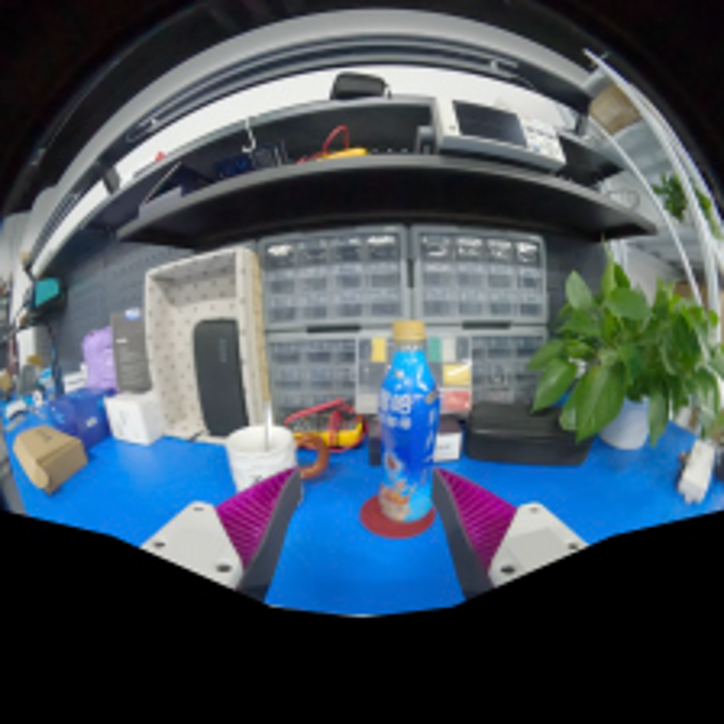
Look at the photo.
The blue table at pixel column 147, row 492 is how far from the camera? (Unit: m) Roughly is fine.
0.28 m
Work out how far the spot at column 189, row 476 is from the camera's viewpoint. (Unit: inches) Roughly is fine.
14 in
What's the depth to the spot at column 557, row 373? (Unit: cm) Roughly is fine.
34 cm
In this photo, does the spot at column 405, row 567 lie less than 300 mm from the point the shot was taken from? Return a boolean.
true
